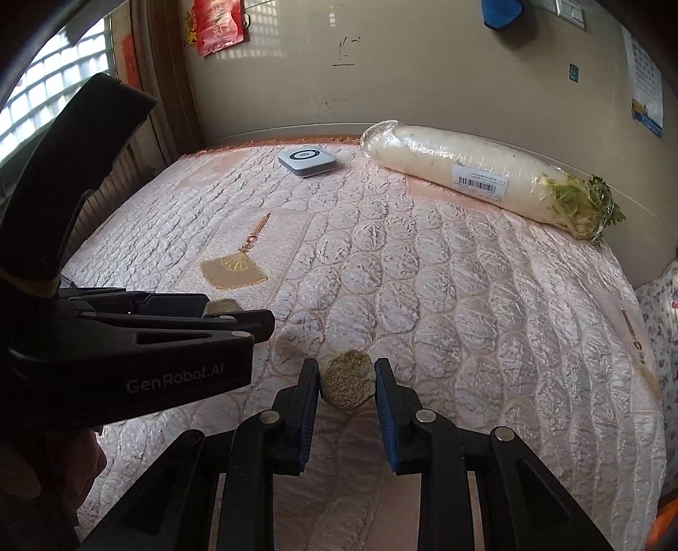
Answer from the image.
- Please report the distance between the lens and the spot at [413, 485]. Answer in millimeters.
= 100
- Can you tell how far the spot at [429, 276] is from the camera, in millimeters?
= 184
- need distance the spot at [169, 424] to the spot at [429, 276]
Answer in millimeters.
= 204
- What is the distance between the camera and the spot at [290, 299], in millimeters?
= 180
